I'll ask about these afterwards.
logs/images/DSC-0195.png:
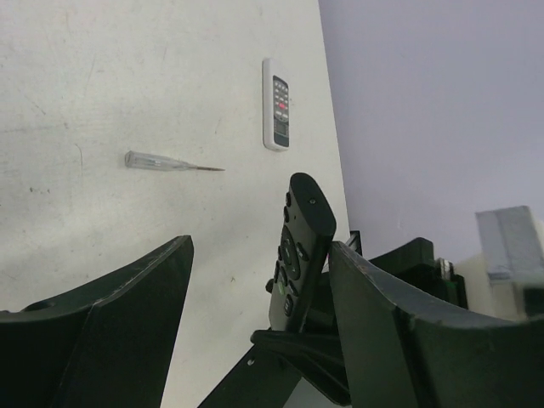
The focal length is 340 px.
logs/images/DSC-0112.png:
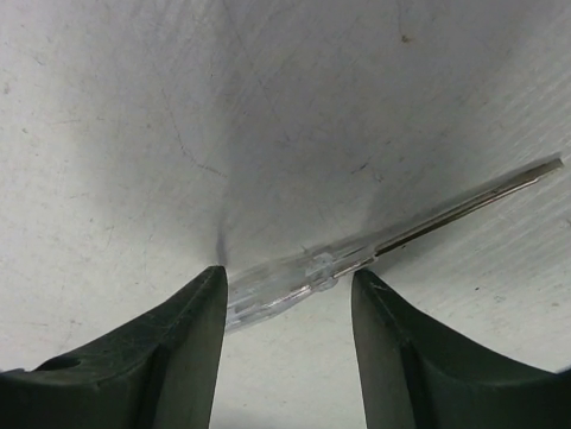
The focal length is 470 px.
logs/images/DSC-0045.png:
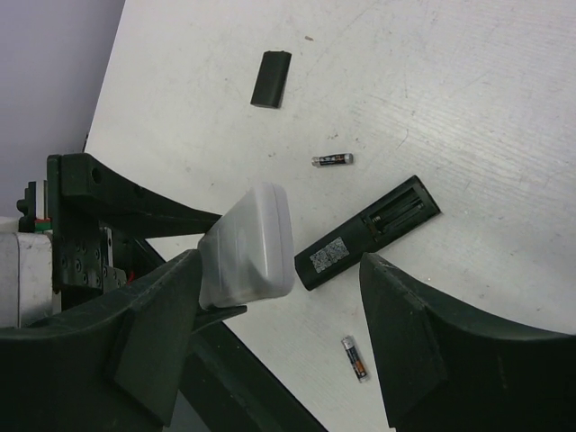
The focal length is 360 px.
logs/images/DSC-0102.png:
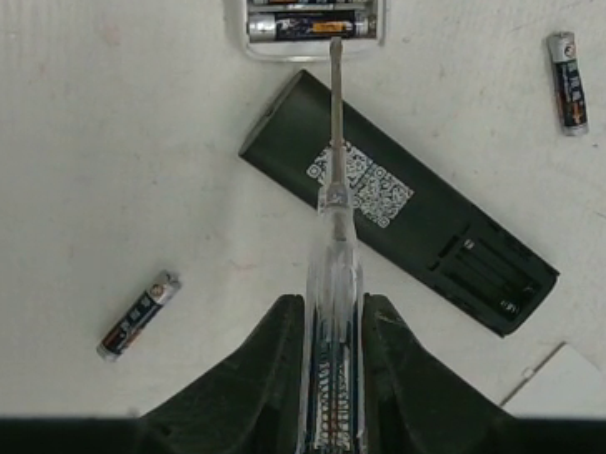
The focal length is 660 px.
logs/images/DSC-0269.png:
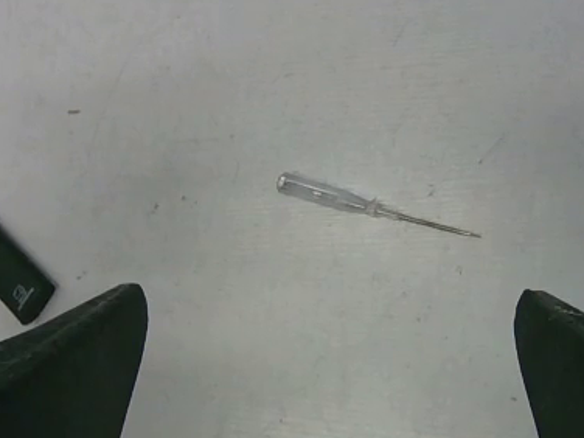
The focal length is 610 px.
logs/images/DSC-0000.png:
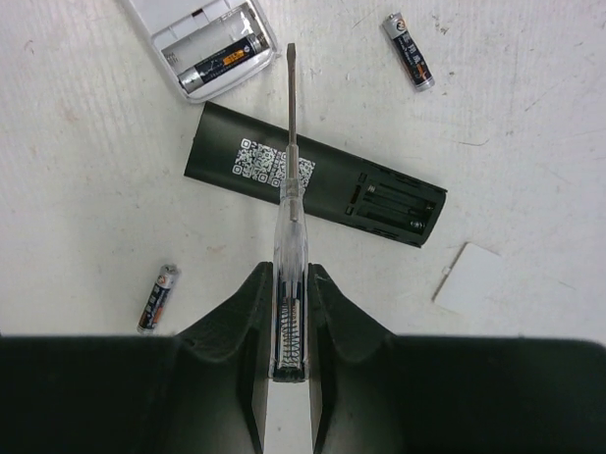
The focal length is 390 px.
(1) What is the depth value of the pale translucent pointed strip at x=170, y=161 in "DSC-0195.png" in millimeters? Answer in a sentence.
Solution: It's 332 millimeters away.
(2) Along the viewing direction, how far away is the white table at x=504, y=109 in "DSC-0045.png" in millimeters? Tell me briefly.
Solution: Looks like 275 millimeters.
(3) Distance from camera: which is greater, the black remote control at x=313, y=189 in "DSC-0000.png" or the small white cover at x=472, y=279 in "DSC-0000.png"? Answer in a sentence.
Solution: The small white cover is farther.
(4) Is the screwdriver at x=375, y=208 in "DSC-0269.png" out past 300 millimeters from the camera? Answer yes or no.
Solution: yes
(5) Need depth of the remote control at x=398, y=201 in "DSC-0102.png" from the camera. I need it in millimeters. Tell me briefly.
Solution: Roughly 254 millimeters.
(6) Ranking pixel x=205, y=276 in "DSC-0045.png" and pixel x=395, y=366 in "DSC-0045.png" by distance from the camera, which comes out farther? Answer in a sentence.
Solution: Pixel x=205, y=276 in "DSC-0045.png" is more distant.
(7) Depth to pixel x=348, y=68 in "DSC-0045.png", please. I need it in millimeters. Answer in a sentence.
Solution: Its depth is about 352 millimeters.
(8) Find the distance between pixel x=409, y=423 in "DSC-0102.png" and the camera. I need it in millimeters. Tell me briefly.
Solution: 75 millimeters, roughly.
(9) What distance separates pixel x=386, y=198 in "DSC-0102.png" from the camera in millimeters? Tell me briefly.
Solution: 253 millimeters.
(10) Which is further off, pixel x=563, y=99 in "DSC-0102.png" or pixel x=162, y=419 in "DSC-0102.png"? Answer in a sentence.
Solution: Pixel x=563, y=99 in "DSC-0102.png" is more distant.
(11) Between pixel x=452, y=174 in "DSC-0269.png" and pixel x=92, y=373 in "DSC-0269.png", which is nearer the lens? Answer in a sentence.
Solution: I'd say pixel x=92, y=373 in "DSC-0269.png".
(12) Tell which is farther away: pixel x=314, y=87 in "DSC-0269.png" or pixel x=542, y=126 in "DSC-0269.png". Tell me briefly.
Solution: Looks like pixel x=314, y=87 in "DSC-0269.png".
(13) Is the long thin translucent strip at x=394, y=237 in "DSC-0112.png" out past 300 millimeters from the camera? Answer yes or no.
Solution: no
